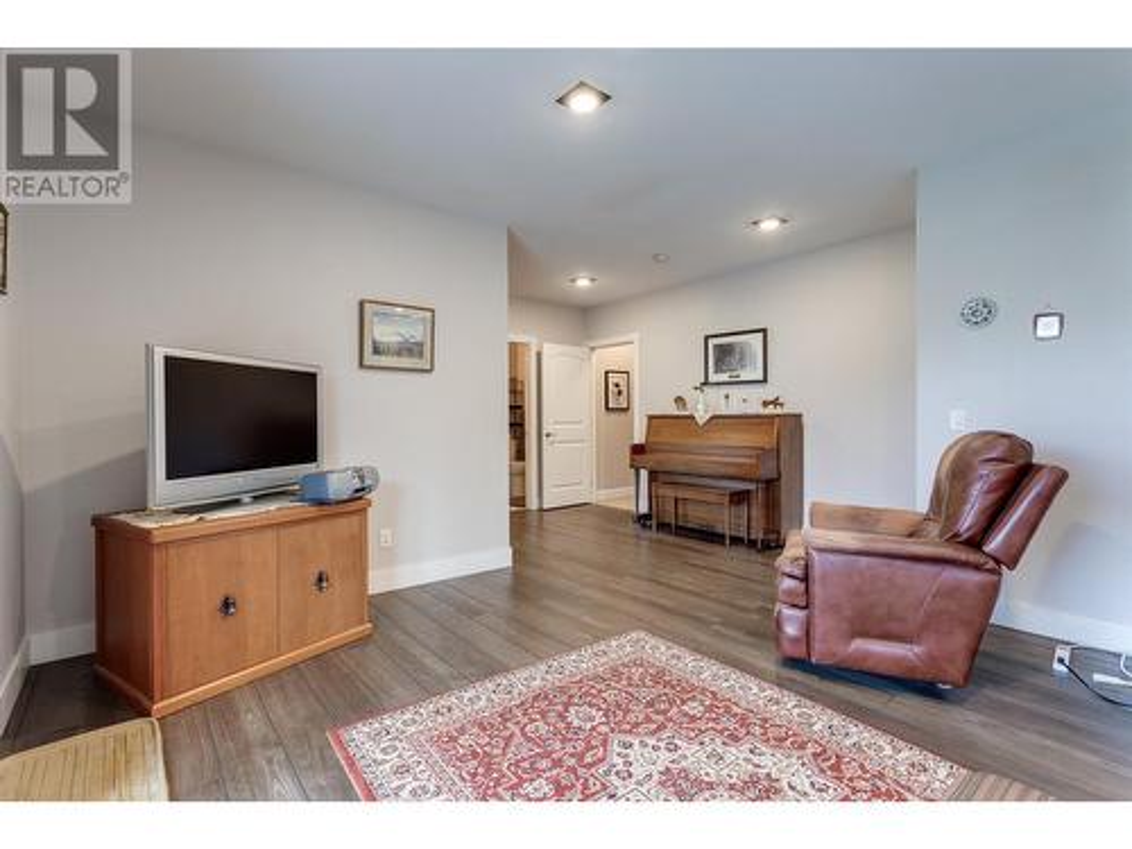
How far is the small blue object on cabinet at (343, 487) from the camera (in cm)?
241.6
